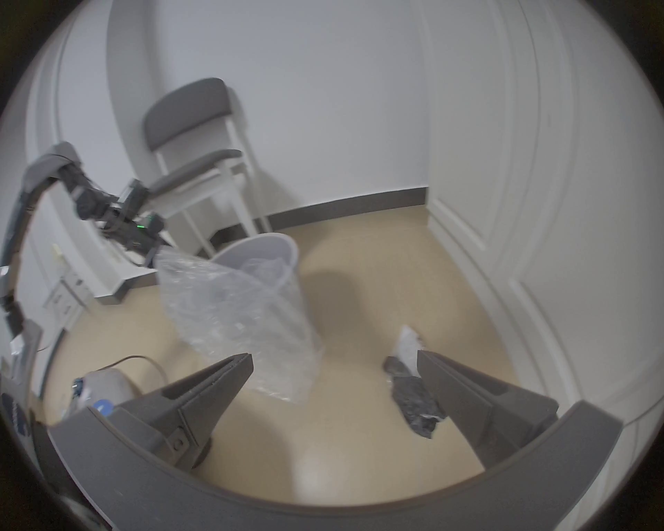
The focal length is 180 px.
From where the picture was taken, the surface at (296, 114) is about 22.6 in away.
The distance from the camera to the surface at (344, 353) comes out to 15.5 in.
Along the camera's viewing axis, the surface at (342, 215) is 34.5 in out.
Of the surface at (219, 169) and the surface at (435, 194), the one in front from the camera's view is the surface at (219, 169).
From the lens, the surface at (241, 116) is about 21.8 in away.
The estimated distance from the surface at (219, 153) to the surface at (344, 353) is 22.1 in.
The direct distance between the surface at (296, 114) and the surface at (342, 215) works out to 19.7 in.
